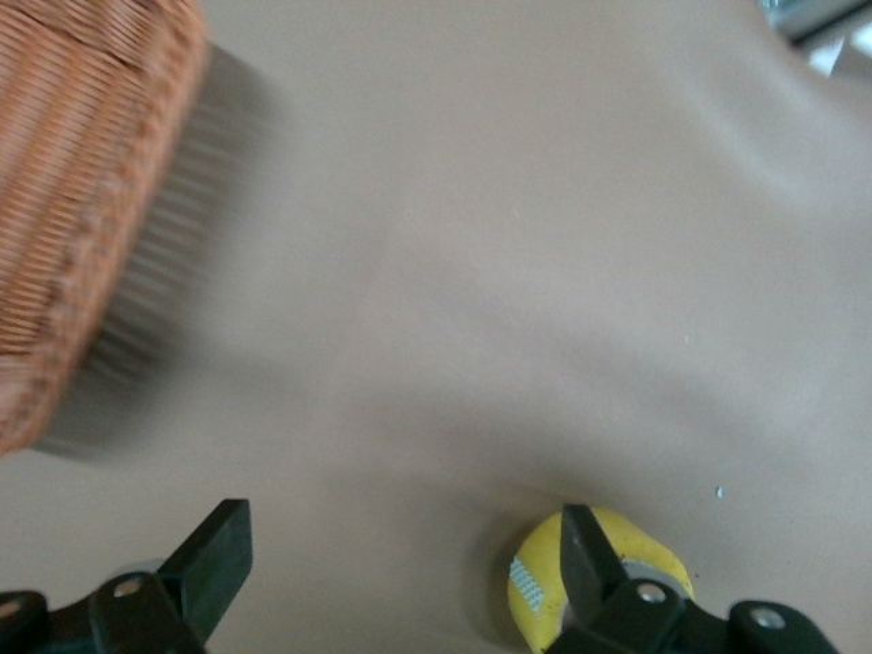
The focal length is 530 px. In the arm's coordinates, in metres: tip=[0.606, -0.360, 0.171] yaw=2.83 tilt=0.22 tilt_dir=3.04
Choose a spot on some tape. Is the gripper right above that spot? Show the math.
Tape: at (536, 585)
Spot straight below the gripper: (364, 421)
Offset right in the picture ≈ 0.098 m
Offset up in the picture ≈ -0.100 m
Picture right, in the arm's axes = (cos(yaw), sin(yaw)) = (cos(2.83), sin(2.83)) = (-0.952, 0.307)
Picture up, in the arm's axes = (-sin(yaw), cos(yaw)) = (-0.307, -0.952)
Move = offset right * picture right + offset up * picture up = 0.098 * (-0.952, 0.307) + (-0.100) * (-0.307, -0.952) = (-0.063, 0.125) m
New position = tip + move = (0.606, -0.360) + (-0.063, 0.125) = (0.543, -0.235) m
Length of the move = sqrt((-0.063)^2 + 0.125^2) = 0.140 m
Lined up (within 0.02 m)? 0.140 >= 0.02, so no
